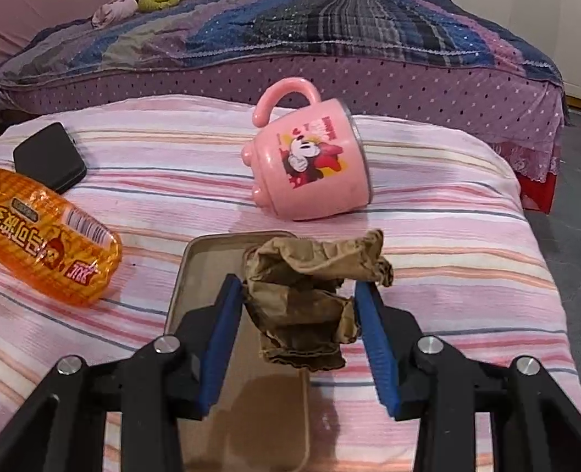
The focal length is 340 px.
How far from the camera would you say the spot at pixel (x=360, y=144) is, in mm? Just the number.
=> 194
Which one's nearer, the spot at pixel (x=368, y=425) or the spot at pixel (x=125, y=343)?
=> spot at pixel (x=368, y=425)
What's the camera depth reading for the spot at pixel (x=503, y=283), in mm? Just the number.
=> 179
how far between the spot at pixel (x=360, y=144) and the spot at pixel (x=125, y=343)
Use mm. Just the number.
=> 182
